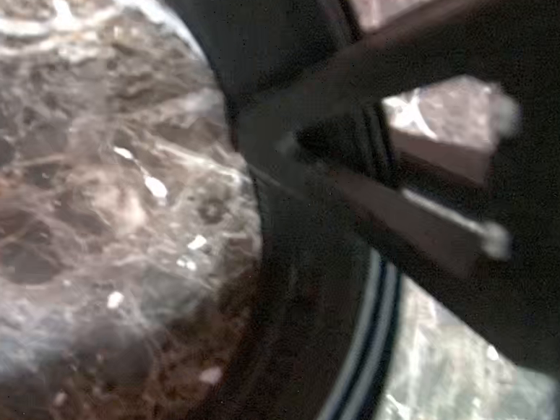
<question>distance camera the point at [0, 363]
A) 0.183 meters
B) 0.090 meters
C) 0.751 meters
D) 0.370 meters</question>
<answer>B)</answer>
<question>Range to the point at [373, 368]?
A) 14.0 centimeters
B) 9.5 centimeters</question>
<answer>A)</answer>
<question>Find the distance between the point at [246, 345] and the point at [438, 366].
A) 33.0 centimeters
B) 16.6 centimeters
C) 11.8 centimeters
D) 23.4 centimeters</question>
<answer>C)</answer>
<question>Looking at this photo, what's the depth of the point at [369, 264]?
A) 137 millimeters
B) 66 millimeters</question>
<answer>A)</answer>
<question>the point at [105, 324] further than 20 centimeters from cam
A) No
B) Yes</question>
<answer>A)</answer>
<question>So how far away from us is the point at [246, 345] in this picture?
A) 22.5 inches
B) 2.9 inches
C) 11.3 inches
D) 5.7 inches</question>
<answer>D)</answer>
